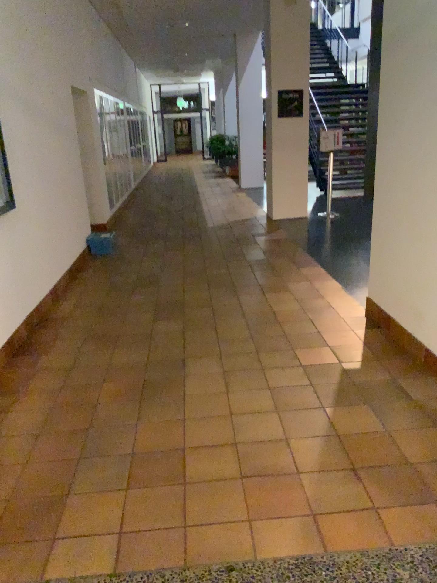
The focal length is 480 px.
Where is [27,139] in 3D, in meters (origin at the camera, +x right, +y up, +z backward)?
(-1.63, 1.25, -4.14)

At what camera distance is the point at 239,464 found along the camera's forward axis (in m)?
2.21

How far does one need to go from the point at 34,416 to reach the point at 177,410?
81 centimetres

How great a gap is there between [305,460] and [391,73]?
8.22 feet

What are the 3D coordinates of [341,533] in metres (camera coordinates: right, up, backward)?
(0.46, -0.93, -1.81)

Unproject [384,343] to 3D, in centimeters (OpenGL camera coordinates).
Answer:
(115, -41, -334)

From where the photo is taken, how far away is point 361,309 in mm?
3926

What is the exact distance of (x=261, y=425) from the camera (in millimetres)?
2498

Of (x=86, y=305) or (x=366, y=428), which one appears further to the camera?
(x=86, y=305)

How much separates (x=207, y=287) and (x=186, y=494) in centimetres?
290

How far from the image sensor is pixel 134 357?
3369mm

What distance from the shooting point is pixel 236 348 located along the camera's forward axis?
3436 mm

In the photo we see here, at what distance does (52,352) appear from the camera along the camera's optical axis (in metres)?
3.49

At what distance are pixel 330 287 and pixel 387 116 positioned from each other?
173 centimetres

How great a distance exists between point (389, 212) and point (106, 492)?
2.52 meters

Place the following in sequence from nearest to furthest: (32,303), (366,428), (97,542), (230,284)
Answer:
1. (97,542)
2. (366,428)
3. (32,303)
4. (230,284)

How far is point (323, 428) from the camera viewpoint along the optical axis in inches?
96.1

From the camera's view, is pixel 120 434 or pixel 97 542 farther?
pixel 120 434

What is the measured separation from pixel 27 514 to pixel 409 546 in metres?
1.49

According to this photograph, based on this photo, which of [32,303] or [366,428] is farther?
[32,303]

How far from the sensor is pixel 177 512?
1.95 meters

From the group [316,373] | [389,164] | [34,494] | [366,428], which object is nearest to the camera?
[34,494]

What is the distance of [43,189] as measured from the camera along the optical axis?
448 cm
